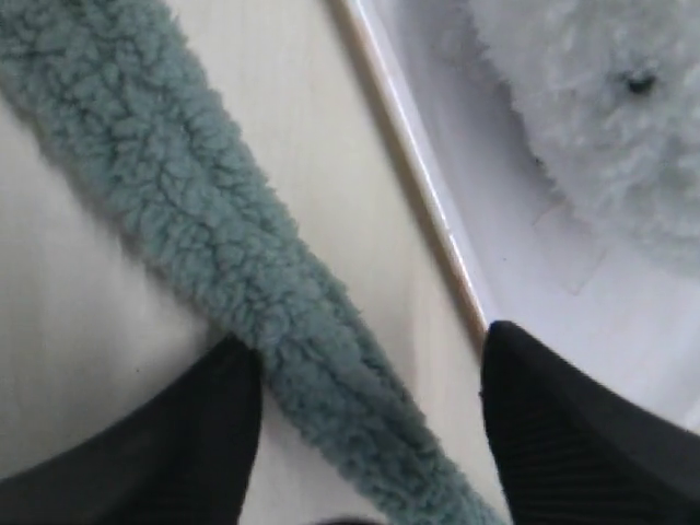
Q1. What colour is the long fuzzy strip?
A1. The long fuzzy strip is grey-green.

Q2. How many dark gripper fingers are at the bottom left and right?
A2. There are two dark gripper fingers.

Q3. Depth order question: does the spot at pixel (466, 47) come after the scarf seen at (208, 208) going away from the camera? Yes or no?
A3. Yes

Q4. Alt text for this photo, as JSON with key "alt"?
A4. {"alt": "Close-up of a long fuzzy strip lying diagonally between dark gripper fingers, with a fluffy object in a tray beside it"}

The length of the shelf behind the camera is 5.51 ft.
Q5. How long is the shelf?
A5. The shelf is 5.51 ft long.

Q6. distance camera the spot at pixel (276, 418)
Give it in centimetres.
A6. 12.9cm

Q7. What's the camera's distance to the spot at pixel (187, 114) (centimetres)?
A7. 11.1cm

